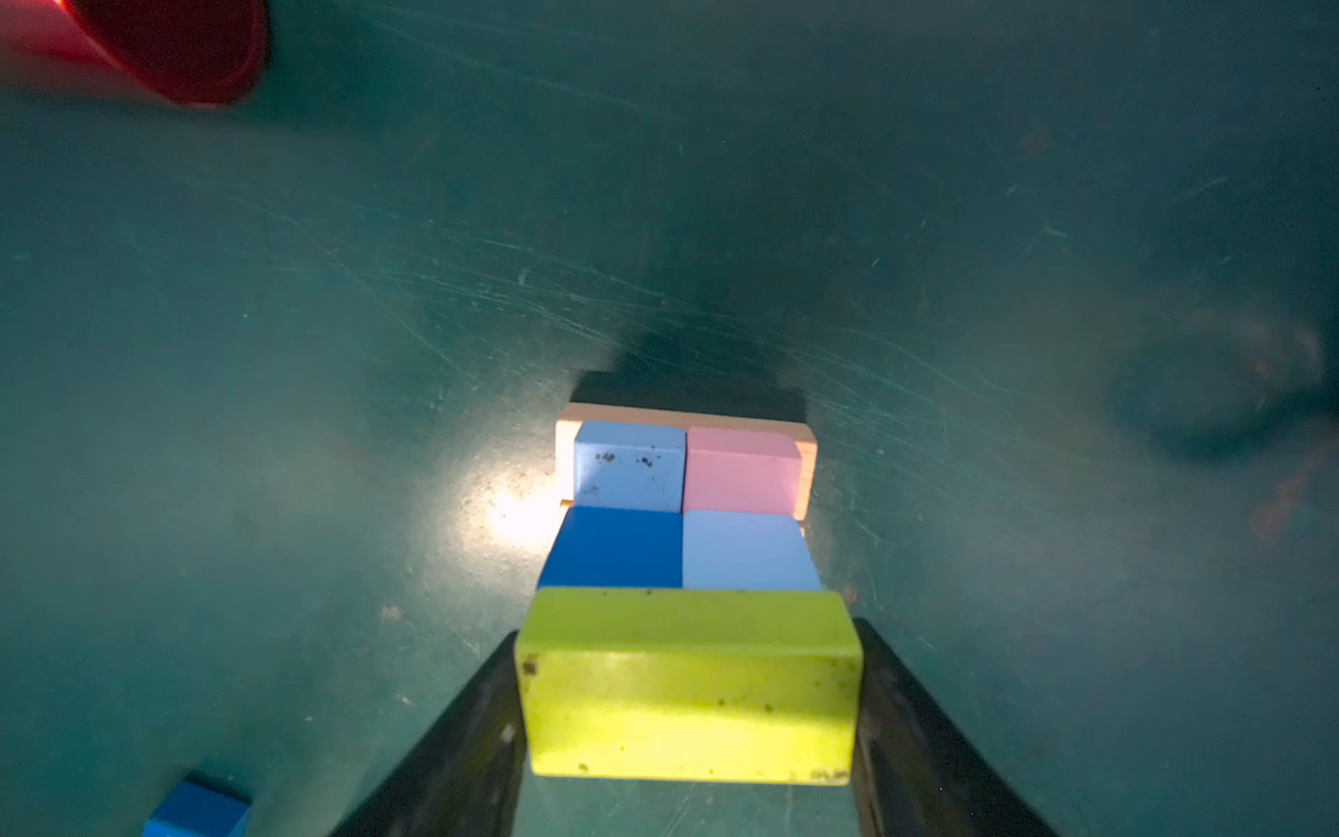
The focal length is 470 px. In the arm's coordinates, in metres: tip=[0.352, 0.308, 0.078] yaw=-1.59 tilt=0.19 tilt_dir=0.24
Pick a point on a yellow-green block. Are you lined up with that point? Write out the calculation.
Yellow-green block: at (689, 689)
Where the gripper would land: (668, 651)
Error right in the image ≈ 0.004 m
Error up in the image ≈ 0.004 m
Image right, in the arm's axes = (cos(yaw), sin(yaw)) = (cos(-1.59), sin(-1.59)) = (-0.019, -1.000)
Image up, in the arm's axes = (-sin(yaw), cos(yaw)) = (1.000, -0.019)
Move = error right × image right + error up × image up = 0.004 × (-0.019, -1.000) + 0.004 × (1.000, -0.019) = (0.004, -0.004) m
New position = tip + move = (0.352, 0.308) + (0.004, -0.004) = (0.356, 0.304) m
Distance to move = √(0.004² + (-0.004)²) = 0.006 m
Lined up (within 0.02 m)? 0.006 < 0.02, so yes
